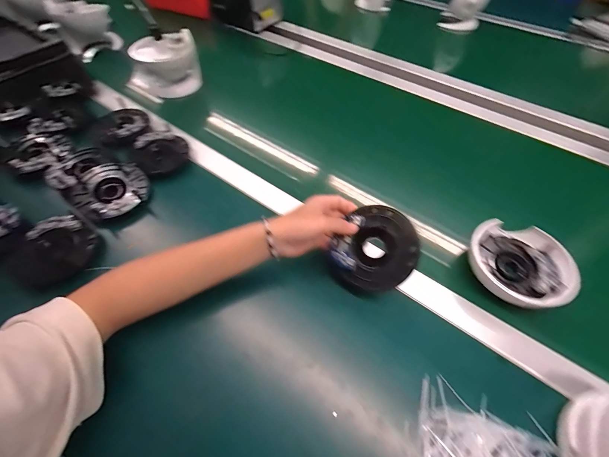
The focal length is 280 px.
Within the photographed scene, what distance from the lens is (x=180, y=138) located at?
20.37 inches

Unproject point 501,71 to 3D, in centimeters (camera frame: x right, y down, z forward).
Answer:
(65.4, -52.1, 94.6)

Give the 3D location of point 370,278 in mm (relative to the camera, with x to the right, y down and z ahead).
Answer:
(78, 60, 338)

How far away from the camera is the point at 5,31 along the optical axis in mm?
694

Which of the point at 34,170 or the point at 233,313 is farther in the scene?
the point at 34,170

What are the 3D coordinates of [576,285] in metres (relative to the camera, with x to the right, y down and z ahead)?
(0.324, 0.068, 0.339)

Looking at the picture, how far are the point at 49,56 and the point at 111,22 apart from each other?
0.604 ft

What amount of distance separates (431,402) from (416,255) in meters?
0.15

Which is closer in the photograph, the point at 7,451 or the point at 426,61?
the point at 7,451

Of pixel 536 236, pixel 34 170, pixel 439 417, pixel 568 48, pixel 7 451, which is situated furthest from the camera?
pixel 568 48

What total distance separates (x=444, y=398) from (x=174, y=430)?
0.30 m

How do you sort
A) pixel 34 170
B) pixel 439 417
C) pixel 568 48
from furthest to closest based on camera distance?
pixel 568 48, pixel 34 170, pixel 439 417

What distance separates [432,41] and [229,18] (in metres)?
0.67

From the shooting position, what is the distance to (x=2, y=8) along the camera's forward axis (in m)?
0.80

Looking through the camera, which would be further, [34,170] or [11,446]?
[34,170]

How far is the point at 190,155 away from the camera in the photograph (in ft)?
1.64

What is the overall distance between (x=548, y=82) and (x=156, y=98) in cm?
117.7

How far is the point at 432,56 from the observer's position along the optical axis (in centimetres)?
97.8

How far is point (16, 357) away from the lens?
21.3cm

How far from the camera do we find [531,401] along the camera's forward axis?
0.30 metres

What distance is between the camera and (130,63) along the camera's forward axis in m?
0.78

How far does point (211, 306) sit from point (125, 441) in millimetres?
159

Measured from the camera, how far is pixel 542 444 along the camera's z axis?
10.94 inches
